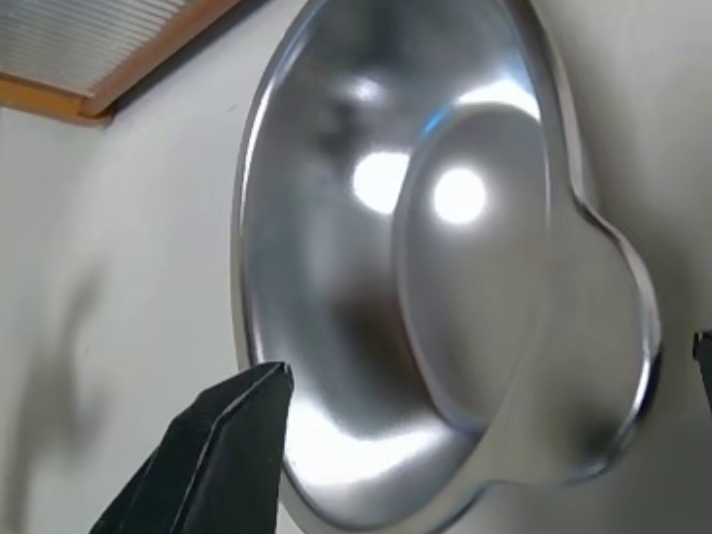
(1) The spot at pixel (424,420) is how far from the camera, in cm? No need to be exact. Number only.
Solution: 18
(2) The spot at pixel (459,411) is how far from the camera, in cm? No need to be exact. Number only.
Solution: 17
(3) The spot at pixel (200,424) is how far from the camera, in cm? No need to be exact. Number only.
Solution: 8
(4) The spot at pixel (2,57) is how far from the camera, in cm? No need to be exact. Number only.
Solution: 37
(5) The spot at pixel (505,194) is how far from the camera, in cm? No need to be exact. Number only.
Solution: 17
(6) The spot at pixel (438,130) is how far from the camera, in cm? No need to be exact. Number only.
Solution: 19
